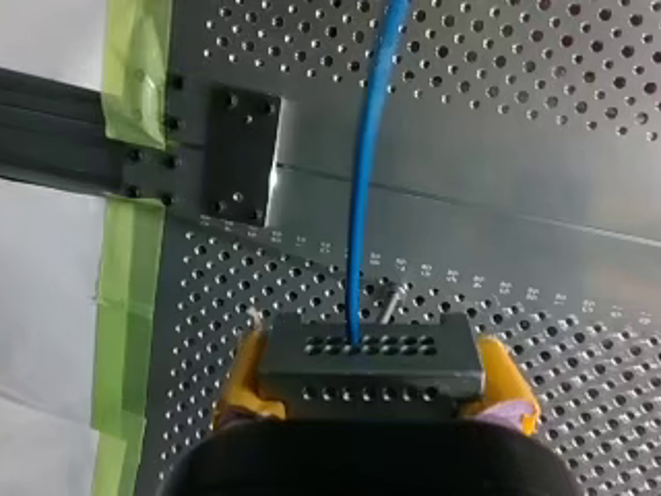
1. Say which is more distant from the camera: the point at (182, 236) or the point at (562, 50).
the point at (182, 236)
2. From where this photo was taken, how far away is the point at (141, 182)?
~50.7 centimetres
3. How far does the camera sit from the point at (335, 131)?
~46.4 centimetres
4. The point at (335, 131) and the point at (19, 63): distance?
~25.6 centimetres
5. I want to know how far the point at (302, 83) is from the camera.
~46.2 centimetres
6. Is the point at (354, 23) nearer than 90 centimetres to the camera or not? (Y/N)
Y
